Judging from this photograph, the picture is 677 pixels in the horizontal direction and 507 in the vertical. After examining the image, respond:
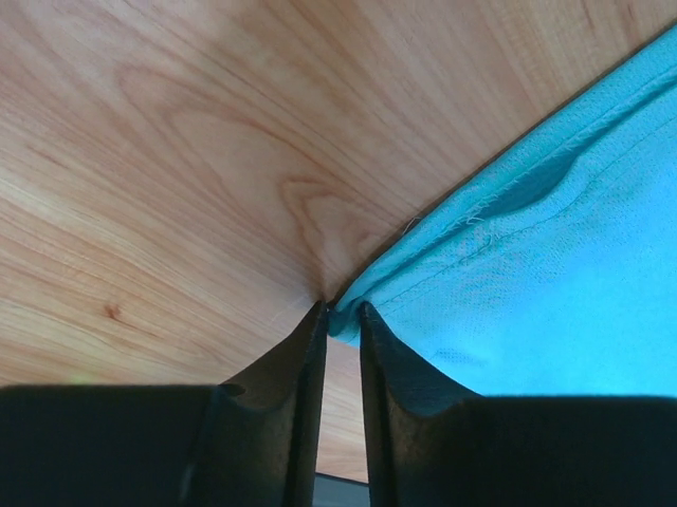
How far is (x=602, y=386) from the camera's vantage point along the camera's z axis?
0.229m

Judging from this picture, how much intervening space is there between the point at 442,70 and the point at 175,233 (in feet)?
0.270

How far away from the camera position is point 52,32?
0.256 feet

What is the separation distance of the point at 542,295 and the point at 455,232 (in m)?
0.053

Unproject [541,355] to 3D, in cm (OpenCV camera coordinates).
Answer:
(9.2, 4.6, 19.2)

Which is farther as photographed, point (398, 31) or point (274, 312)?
point (274, 312)

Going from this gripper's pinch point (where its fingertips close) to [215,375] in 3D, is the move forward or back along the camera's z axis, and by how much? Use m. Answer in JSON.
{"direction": "forward", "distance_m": 0.026}

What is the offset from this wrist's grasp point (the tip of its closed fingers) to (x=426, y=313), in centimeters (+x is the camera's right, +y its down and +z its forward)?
(3.2, 0.1, 0.8)

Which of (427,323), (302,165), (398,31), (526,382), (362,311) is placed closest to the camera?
(398,31)

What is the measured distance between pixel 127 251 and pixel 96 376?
0.078 meters

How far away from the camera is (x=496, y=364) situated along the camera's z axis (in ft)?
0.641

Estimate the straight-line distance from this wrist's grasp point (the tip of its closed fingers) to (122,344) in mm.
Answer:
83

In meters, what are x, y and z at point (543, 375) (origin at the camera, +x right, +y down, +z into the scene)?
(0.101, 0.061, 0.210)

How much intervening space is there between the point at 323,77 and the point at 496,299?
0.105 metres

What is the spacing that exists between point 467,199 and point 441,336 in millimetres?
74

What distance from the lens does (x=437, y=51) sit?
0.289 feet

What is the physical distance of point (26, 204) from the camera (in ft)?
0.343

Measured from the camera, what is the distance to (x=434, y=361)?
0.183 meters

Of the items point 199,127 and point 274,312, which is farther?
point 274,312

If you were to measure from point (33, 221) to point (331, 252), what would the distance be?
0.082 meters

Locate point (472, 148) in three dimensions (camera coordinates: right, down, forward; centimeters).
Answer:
(3.3, -2.8, 10.7)

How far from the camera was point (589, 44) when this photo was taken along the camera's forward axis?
91 millimetres

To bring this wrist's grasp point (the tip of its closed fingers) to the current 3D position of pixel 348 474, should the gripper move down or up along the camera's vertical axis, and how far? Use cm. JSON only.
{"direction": "down", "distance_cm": 13.8}

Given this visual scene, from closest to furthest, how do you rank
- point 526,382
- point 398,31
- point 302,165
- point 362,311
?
1. point 398,31
2. point 302,165
3. point 362,311
4. point 526,382

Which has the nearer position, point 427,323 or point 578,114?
point 578,114

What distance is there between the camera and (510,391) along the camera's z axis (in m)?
0.221

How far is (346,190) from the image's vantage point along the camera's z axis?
0.112 metres
